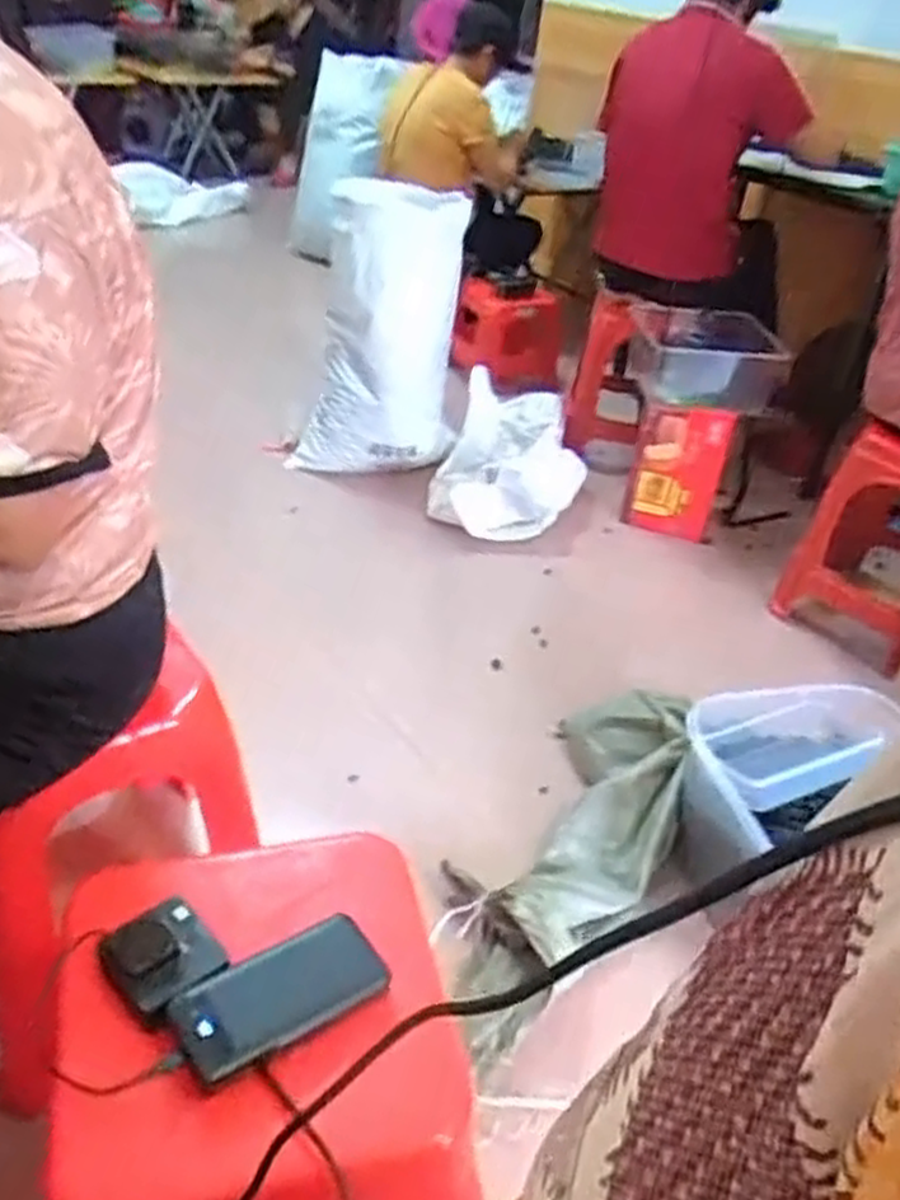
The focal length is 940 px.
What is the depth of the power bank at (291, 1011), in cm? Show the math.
Edges: (180, 1051), (372, 946)
Real size ≈ 16.1 cm
Size in pixels = sqrt((372 - 180)^2 + (1051 - 946)^2) = 219 px
Depth = focal length * real size / size in pixels = 940 * 16.1 / 219 = 69.1 cm
